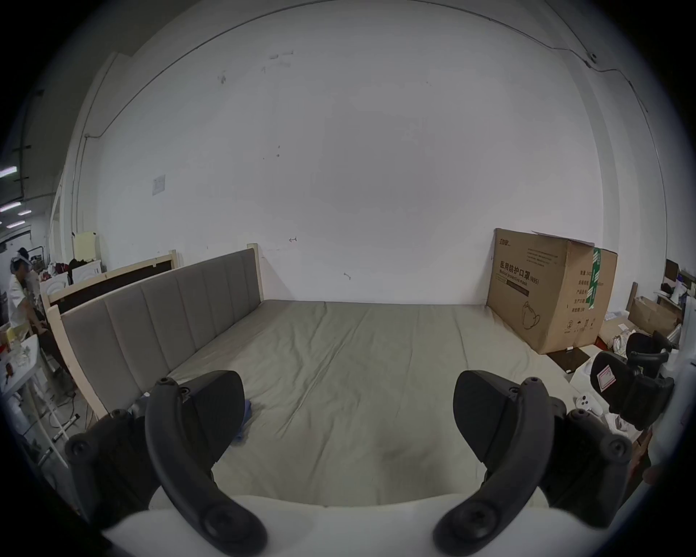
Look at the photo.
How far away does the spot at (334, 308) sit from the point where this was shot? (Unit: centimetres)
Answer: 116.3 centimetres
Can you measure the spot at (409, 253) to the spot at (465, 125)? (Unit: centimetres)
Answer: 89.0 centimetres
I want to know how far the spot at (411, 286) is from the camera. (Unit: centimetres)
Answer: 120.0 centimetres
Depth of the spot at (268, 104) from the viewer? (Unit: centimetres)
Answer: 98.2 centimetres
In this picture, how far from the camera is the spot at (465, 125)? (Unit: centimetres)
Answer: 87.7 centimetres
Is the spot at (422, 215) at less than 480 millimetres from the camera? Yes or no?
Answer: no
